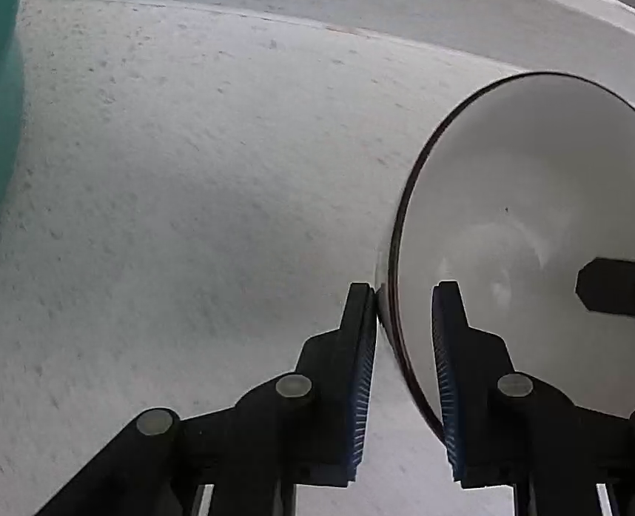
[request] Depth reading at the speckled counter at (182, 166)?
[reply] 17.5 centimeters
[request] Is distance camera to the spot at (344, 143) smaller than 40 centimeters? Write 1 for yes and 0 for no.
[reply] 1
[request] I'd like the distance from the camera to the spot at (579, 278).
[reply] 14.5 centimeters
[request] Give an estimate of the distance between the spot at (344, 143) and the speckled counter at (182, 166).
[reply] 6.8 centimeters
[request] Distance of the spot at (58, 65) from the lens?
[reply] 17.0 centimeters
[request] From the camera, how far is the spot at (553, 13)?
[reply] 14.7 centimeters
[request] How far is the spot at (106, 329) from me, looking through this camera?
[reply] 16.1 centimeters
